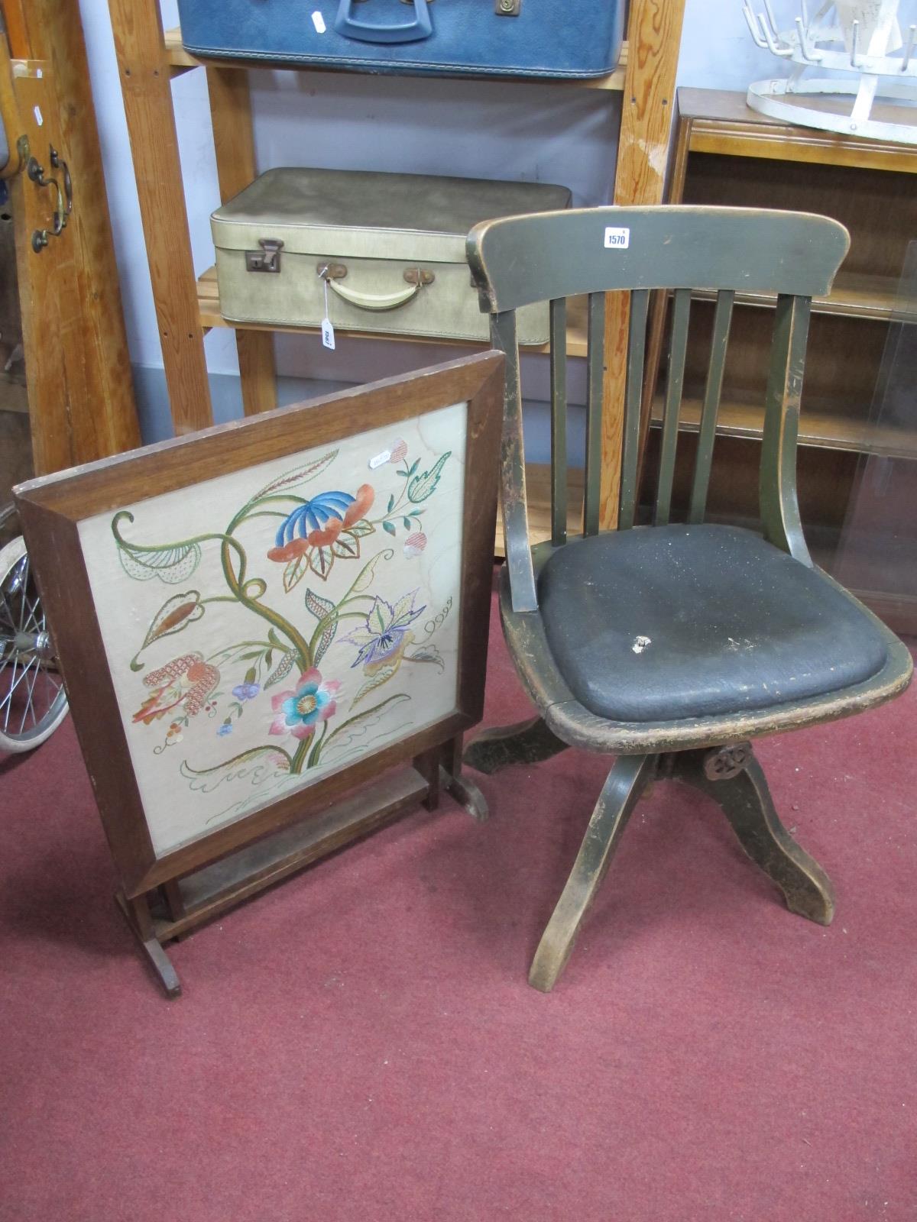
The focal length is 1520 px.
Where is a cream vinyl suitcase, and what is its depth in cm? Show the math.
Position in the image: (364, 252)
Edge pixels: (218, 252), (568, 205)
Apparent size = sqrt((568 - 218)^2 + (252 - 205)^2) = 353 px
Actual size ≈ 52.6 cm
Distance = focal length * actual size / apparent size = 1520 * 52.6 / 353 = 226.5 cm
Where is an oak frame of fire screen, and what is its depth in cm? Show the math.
Position in the image: (269, 660)
Edge pixels: (122, 904), (450, 362)
Apparent size = sqrt((450 - 122)^2 + (904 - 362)^2) = 634 px
Actual size ≈ 73.4 cm
Distance = focal length * actual size / apparent size = 1520 * 73.4 / 634 = 176.0 cm
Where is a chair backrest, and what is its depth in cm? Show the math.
Position in the image: (639, 272)
Edge pixels: (504, 531), (761, 209)
Apparent size = sqrt((761 - 504)^2 + (531 - 209)^2) = 412 px
Actual size ≈ 50.9 cm
Distance = focal length * actual size / apparent size = 1520 * 50.9 / 412 = 187.8 cm
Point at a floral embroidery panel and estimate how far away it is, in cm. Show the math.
Position in the image: (281, 620)
Edge pixels: (134, 767), (464, 437)
Apparent size = sqrt((464 - 134)^2 + (767 - 437)^2) = 467 px
Actual size ≈ 54.8 cm
Distance = focal length * actual size / apparent size = 1520 * 54.8 / 467 = 178.4 cm
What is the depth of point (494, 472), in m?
1.872
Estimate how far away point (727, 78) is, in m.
2.452
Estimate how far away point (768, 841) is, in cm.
200.8
